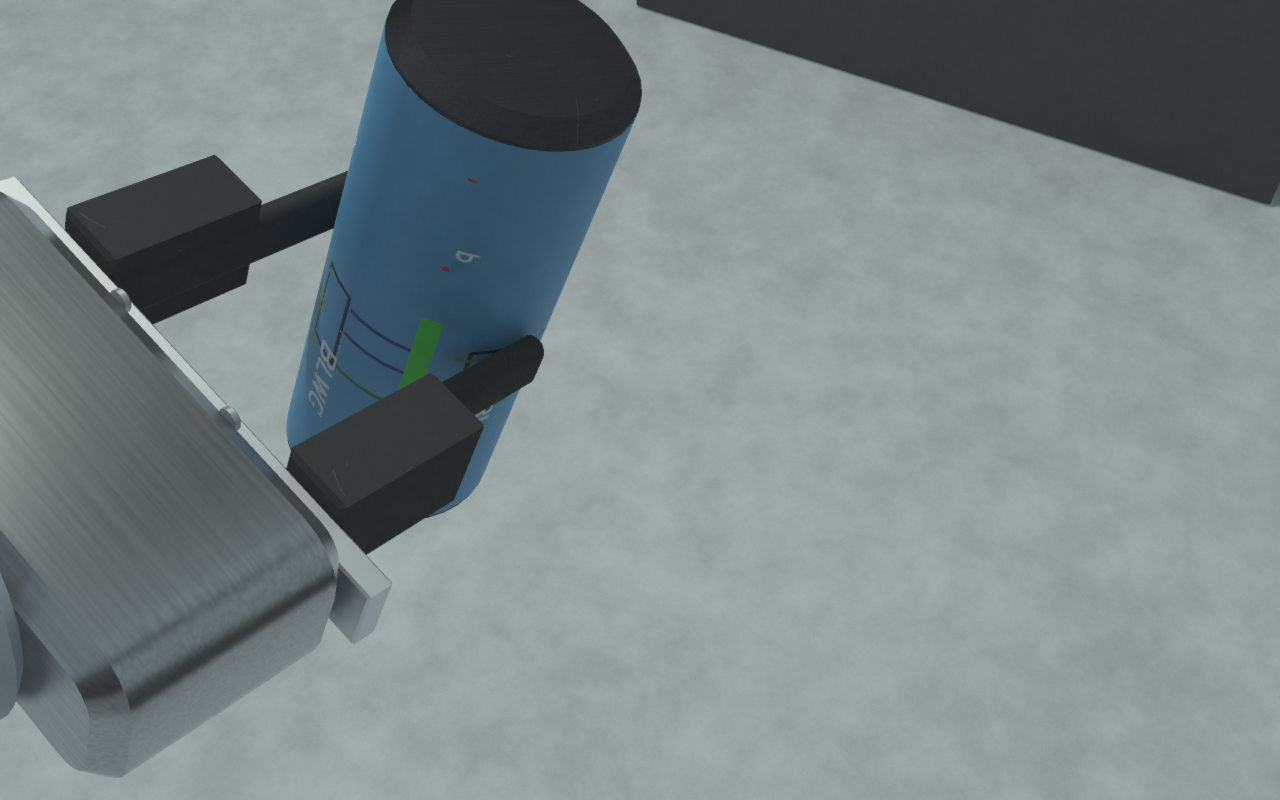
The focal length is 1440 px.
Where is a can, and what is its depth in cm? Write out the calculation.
Pixel: (463, 200)
Edges: (340, 201), (574, 259)
Apparent span = √((574 - 340)² + (259 - 201)²) = 241 px
Real span ≈ 5.1 cm
Depth = focal length · real span / apparent span = 1440 · 5.1 / 241 = 30.5 cm
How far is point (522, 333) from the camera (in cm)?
32.1
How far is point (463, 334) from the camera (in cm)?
31.1
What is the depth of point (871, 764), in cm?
108.7
